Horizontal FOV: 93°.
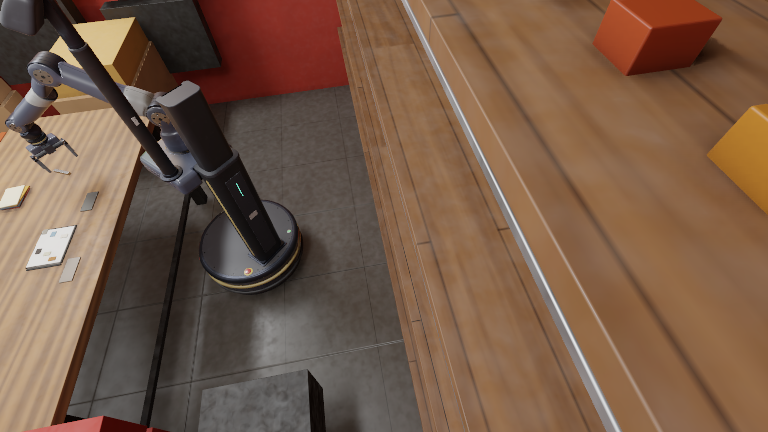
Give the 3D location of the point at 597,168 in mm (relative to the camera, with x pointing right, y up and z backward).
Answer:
(143, 32, -243)

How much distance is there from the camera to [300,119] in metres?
3.200

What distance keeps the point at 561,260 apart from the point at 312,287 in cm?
213.3

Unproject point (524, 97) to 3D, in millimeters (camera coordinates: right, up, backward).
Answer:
(113, 95, -292)

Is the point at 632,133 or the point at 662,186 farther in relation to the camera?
the point at 632,133

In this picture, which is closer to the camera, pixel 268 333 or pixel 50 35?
pixel 268 333

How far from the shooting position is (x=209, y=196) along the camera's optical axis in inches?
106.39

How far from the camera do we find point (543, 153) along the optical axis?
0.254m

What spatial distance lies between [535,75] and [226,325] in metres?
2.207

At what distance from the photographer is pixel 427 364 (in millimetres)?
1002

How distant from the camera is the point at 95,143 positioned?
188.5cm

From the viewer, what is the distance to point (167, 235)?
8.214ft

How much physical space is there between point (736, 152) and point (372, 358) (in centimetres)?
193.7

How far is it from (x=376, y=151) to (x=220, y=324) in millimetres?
1415

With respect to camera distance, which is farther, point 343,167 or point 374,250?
point 343,167

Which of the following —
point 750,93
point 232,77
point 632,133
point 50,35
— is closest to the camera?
point 632,133

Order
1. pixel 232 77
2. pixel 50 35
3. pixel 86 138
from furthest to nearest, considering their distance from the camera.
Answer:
pixel 232 77 > pixel 50 35 > pixel 86 138

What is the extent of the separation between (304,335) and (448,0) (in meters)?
1.958

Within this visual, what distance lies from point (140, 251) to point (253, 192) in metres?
1.291

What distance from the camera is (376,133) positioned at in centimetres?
158.0

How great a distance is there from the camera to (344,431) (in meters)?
1.765

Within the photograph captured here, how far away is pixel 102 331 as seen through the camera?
2111 millimetres

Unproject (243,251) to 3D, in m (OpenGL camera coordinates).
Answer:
(-0.811, -0.205, -2.100)
